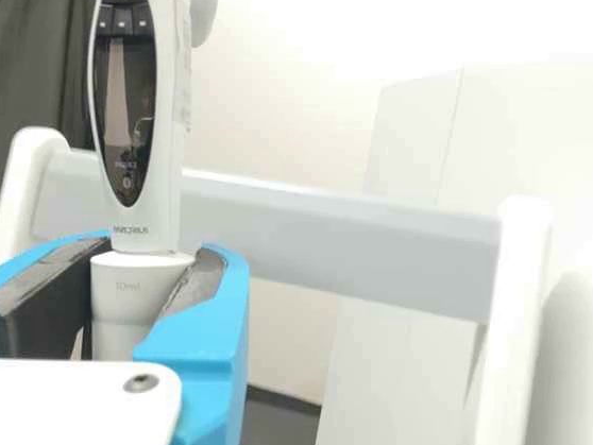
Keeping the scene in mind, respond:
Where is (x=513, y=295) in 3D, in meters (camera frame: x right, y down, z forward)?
(0.098, 0.033, 0.213)

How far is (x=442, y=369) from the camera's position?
32.3cm

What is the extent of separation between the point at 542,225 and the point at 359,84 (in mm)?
712

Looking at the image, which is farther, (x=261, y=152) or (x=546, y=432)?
(x=261, y=152)

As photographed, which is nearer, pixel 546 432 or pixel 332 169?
pixel 546 432

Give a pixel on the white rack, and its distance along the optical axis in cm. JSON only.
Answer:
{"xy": [370, 245], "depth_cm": 22.9}

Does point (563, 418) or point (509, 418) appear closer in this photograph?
point (509, 418)

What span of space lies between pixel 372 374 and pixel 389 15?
676 mm

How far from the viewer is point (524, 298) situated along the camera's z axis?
0.21 m

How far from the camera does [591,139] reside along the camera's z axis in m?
0.24

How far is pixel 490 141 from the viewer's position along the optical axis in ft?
1.02

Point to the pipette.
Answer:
[137,216]

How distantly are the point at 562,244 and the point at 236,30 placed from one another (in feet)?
2.77

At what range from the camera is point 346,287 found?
232 millimetres

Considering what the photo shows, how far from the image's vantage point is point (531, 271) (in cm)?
21.2

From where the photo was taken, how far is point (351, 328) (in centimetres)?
48.6

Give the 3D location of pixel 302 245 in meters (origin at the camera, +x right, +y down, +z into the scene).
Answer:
(0.003, 0.012, 0.235)

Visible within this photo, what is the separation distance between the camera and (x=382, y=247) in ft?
0.75
